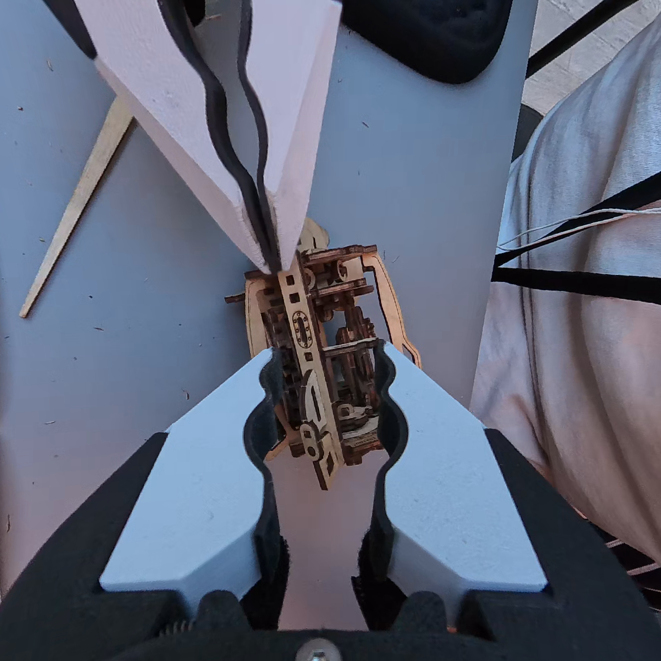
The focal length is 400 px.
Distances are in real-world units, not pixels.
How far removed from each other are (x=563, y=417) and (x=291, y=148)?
0.257 meters

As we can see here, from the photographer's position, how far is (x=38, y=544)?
164 mm

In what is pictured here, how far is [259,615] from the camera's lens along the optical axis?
19.7cm

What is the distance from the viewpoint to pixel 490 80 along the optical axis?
284 millimetres

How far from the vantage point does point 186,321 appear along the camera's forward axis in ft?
0.644

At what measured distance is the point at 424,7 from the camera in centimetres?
23.9

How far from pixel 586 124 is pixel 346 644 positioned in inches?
13.13

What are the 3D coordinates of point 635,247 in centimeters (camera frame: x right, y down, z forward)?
(16.9, -4.3, 22.9)

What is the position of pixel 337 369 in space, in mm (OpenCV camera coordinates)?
(3, 18, 164)

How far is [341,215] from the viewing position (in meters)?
0.235

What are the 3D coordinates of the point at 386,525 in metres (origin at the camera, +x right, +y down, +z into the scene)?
(0.010, 0.036, 0.067)

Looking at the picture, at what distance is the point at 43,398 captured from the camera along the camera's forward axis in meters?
0.170

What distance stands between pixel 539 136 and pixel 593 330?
16.7 cm

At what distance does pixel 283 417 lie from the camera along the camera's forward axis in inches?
6.12

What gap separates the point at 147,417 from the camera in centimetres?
18.6
